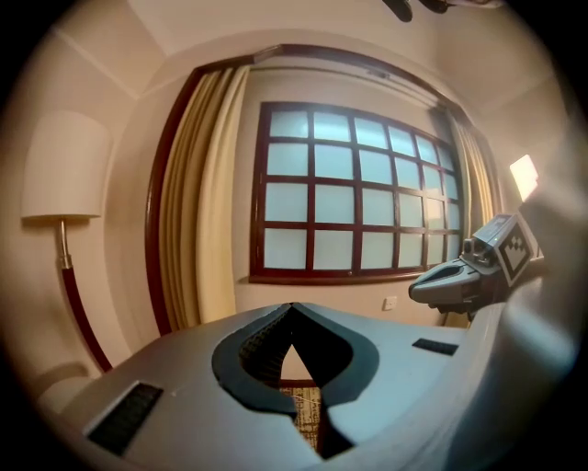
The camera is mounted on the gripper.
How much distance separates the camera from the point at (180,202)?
18.8 inches from the camera.

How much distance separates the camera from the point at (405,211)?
29.4 inches from the camera.

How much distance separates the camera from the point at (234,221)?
28.4 inches from the camera.

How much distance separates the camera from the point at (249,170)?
28.4 inches from the camera.

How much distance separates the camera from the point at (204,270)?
18.2 inches from the camera.

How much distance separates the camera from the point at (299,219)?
29.2 inches from the camera.

